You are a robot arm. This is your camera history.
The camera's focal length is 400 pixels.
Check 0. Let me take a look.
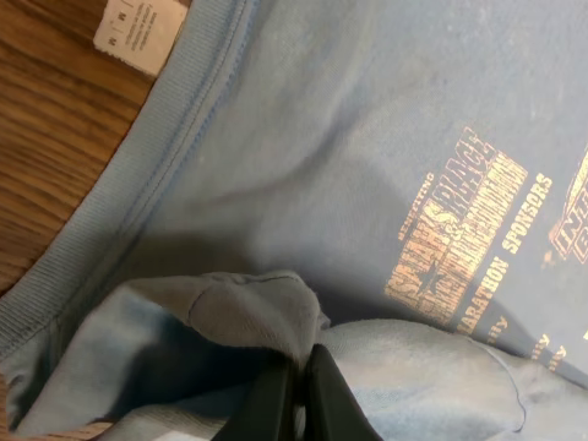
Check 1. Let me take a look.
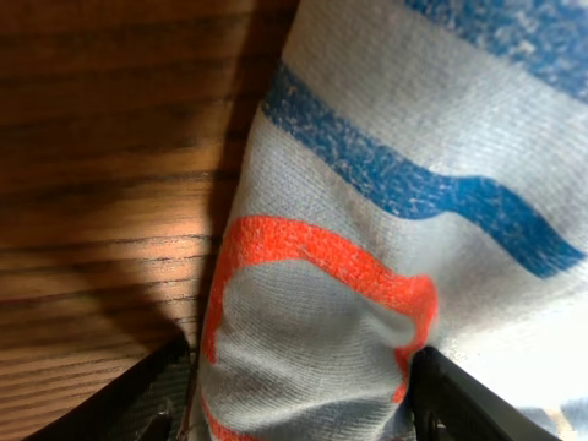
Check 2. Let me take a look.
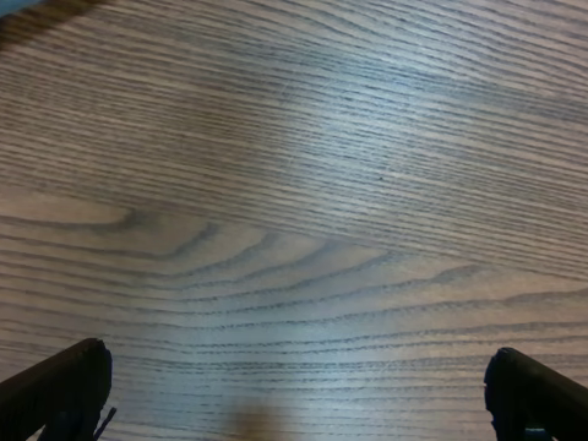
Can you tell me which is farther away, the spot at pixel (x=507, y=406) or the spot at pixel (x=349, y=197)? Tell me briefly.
The spot at pixel (x=349, y=197), I'd say.
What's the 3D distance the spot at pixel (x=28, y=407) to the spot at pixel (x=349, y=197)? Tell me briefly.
15.9 centimetres or so.
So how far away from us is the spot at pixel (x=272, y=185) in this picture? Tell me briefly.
Approximately 19.9 centimetres.
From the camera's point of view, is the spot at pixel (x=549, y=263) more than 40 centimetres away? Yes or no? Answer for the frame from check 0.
No
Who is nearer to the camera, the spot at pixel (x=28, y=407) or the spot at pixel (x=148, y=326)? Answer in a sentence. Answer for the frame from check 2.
The spot at pixel (x=28, y=407) is the nearer one.
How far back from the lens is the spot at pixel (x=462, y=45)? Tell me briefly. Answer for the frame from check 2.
19.0 centimetres, roughly.
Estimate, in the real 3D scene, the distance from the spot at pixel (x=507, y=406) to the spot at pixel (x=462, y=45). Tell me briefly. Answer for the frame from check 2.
About 16.7 centimetres.
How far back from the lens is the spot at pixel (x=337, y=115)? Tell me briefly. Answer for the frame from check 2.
19.4 centimetres or so.
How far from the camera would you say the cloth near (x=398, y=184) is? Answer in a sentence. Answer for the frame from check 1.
It's roughly 6.5 centimetres from the lens.
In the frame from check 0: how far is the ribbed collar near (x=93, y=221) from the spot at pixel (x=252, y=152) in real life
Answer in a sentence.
That's roughly 6.5 centimetres.
